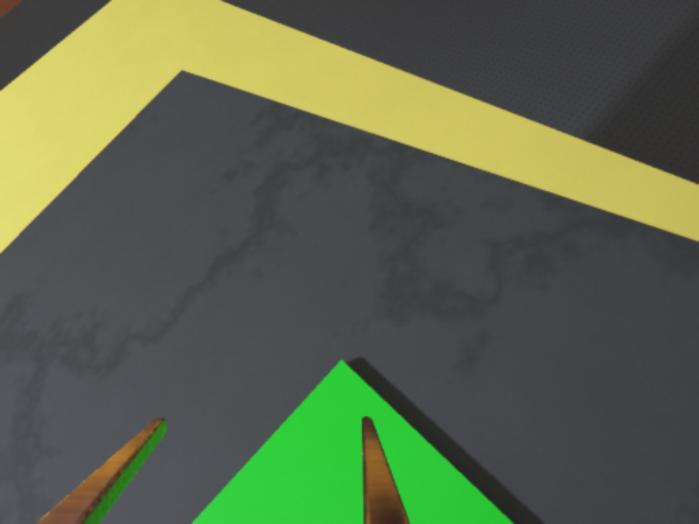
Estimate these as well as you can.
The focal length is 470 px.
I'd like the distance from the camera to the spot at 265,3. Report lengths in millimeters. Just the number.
2263
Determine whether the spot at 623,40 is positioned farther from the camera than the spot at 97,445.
yes
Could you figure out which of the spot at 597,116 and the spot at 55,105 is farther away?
spot at 597,116
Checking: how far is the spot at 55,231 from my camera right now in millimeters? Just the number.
322
